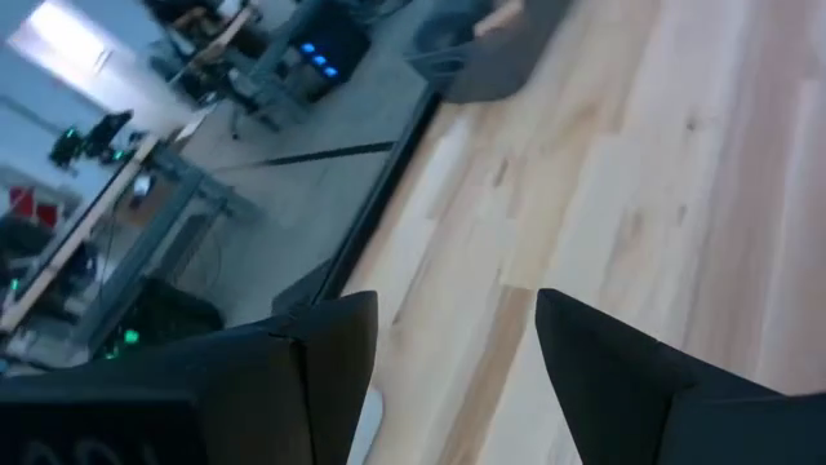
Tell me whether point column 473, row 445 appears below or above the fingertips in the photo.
below
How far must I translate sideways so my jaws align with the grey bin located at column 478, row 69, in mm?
54 right
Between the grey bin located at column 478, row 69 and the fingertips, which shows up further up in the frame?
the grey bin located at column 478, row 69
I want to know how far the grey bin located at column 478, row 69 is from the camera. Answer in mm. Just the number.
447
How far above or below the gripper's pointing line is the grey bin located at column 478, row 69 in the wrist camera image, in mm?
72 up
